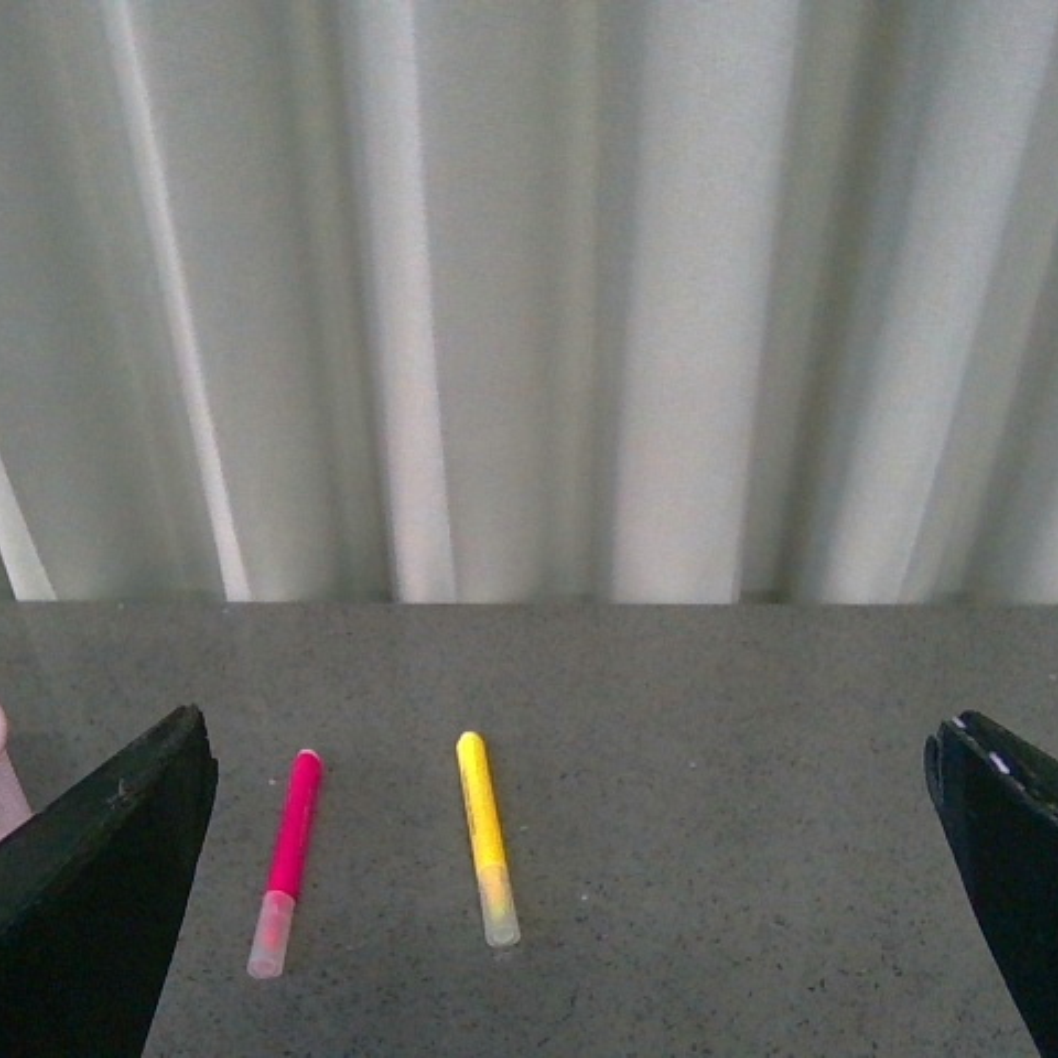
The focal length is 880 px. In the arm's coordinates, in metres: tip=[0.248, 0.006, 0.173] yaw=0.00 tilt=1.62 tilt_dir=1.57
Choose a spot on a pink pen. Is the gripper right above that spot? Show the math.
Pink pen: at (285, 862)
Going straight down, the gripper lands: below the picture
Error right in the picture ≈ -0.116 m
Error up in the picture ≈ 0.231 m
Picture right, in the arm's axes = (cos(yaw), sin(yaw)) = (cos(0.00), sin(0.00)) = (1.000, 0.000)
Picture up, in the arm's axes = (-sin(yaw), cos(yaw)) = (0.000, 1.000)
Move = error right × picture right + error up × picture up = -0.116 × (1.000, 0.000) + 0.231 × (0.000, 1.000) = (-0.116, 0.231) m
New position = tip + move = (0.248, 0.006) + (-0.116, 0.231) = (0.132, 0.237) m
Distance to move = √((-0.116)² + 0.231²) = 0.258 m
Lined up (within 0.02 m)? 0.258 ≥ 0.02, so no
